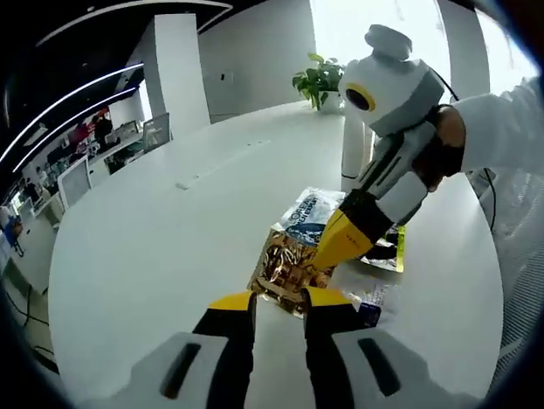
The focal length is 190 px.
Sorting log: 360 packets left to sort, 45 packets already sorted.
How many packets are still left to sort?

360 packets

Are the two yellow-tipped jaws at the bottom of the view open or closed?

The two jaws are open, with a gap between them.

From the camera's point of view, which is nearer: the potted plant at pixel column 318, row 80 or the green-edged sachet at pixel column 388, row 255?

The green-edged sachet.

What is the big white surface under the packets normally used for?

It is a table, used for working at or putting things on.

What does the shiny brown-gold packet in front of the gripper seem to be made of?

Shiny foil or plastic film

